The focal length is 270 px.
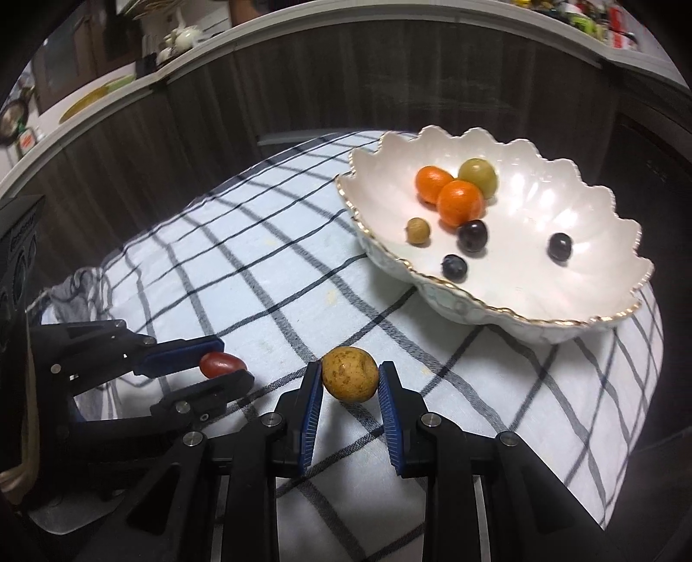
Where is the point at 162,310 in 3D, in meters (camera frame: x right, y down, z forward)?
(-0.180, 0.011, 0.211)

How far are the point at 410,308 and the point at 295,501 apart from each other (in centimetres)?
15.0

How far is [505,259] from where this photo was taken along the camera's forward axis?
7.98 inches

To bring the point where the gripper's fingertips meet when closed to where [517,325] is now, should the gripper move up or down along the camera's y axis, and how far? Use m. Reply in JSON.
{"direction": "up", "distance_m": 0.023}

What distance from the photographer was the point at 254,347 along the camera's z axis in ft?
0.595

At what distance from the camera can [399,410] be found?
85 millimetres

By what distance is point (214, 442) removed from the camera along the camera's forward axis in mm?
69

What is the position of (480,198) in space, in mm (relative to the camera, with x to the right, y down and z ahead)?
(116, -89, 205)

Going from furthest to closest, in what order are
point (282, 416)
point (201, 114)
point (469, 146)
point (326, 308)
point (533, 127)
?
point (201, 114)
point (533, 127)
point (469, 146)
point (326, 308)
point (282, 416)

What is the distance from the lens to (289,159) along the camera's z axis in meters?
0.380

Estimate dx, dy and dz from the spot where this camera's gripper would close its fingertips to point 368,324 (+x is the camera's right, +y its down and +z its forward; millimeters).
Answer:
(12, -18, 58)

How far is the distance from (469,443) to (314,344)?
5.02 inches

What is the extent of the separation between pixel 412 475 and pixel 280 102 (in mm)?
821

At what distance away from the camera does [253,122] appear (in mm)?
650

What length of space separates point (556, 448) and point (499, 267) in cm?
14.8

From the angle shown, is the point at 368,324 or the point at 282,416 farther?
the point at 368,324

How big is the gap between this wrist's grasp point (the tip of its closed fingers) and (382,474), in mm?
61

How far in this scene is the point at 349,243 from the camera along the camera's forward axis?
0.241 meters

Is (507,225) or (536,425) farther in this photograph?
(507,225)

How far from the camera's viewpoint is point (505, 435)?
65 mm

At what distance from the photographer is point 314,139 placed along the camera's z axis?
1.363 ft

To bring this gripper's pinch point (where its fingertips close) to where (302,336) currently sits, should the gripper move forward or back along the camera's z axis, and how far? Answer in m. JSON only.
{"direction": "forward", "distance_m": 0.055}

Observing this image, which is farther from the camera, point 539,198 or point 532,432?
point 539,198

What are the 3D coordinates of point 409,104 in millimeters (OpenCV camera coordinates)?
(143, -468, 507)

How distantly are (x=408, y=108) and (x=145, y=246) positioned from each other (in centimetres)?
62.2

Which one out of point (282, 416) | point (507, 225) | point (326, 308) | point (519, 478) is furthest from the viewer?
point (507, 225)

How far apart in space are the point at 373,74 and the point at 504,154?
437 millimetres
